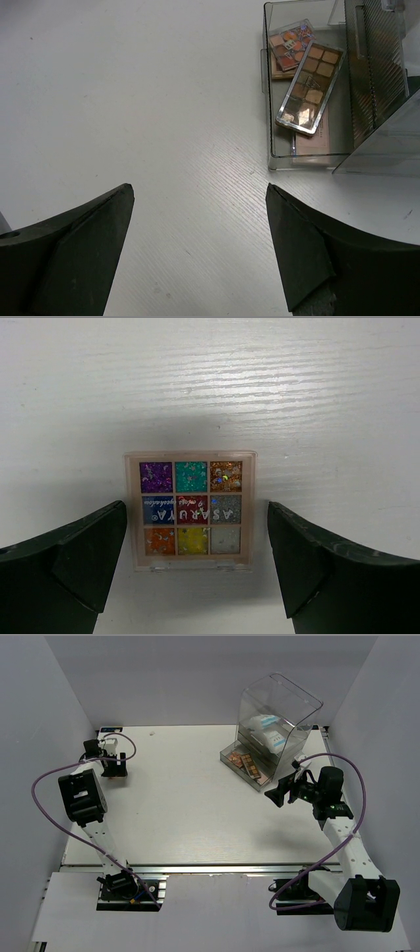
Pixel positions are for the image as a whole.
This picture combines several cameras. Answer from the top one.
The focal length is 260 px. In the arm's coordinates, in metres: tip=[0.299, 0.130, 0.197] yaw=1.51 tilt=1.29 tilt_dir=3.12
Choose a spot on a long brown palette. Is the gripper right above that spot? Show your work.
Long brown palette: at (311, 86)
Where the gripper would land: (222, 233)
Offset right in the picture ≈ 0.119 m
Offset up in the picture ≈ 0.178 m
Picture right, in the arm's axes = (cos(yaw), sin(yaw)) = (cos(1.51), sin(1.51)) = (0.061, 0.998)
Picture up, in the arm's axes = (-sin(yaw), cos(yaw)) = (-0.998, 0.061)
Move = offset right × picture right + offset up × picture up = 0.119 × (0.061, 0.998) + 0.178 × (-0.998, 0.061) = (-0.170, 0.130) m
New position = tip + move = (0.299, 0.130) + (-0.170, 0.130) = (0.129, 0.260) m
Length of the move = √((-0.170)² + 0.130²) = 0.214 m
Lined up (within 0.02 m)? 0.214 ≥ 0.02, so no
